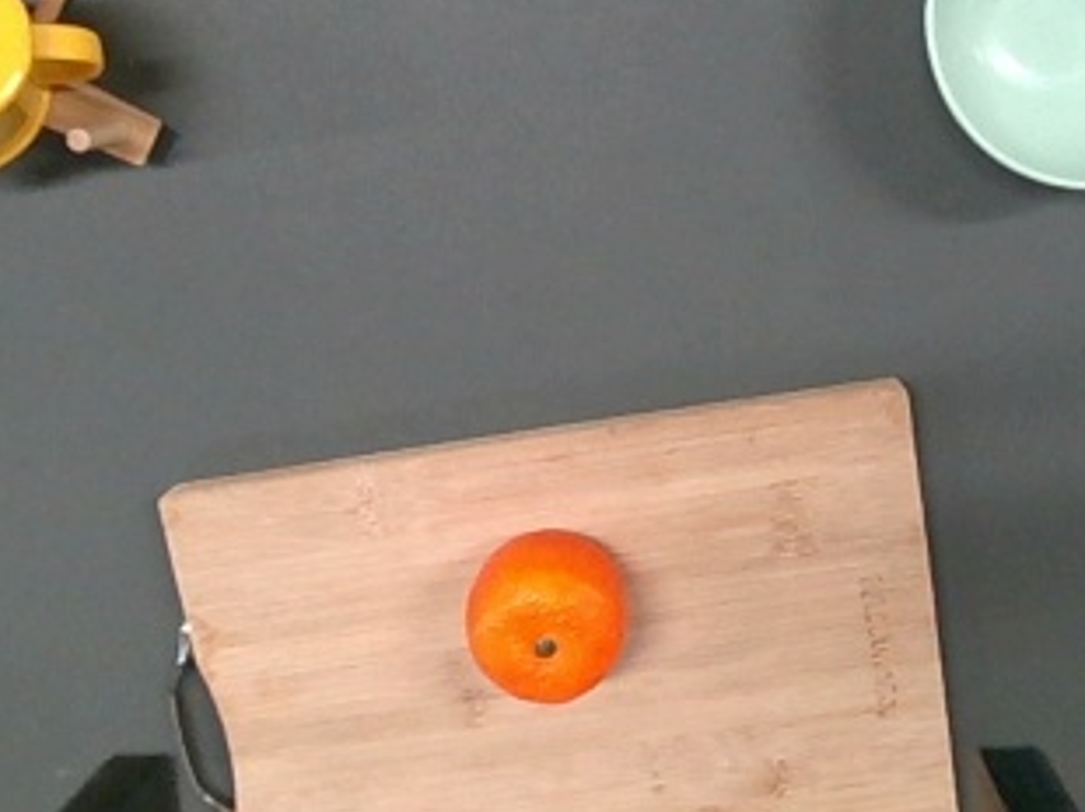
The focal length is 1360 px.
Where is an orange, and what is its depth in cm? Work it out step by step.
Pixel: (544, 610)
Edge pixels: (546, 530), (546, 701)
Apparent size = 701 − 530 = 171 px
Actual size ≈ 7.0 cm
Distance = focal length × actual size ÷ apparent size = 1360 × 7.0 ÷ 171 = 55.7 cm
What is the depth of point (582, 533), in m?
0.598
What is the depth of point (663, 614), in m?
0.605
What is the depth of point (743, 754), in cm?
62.0
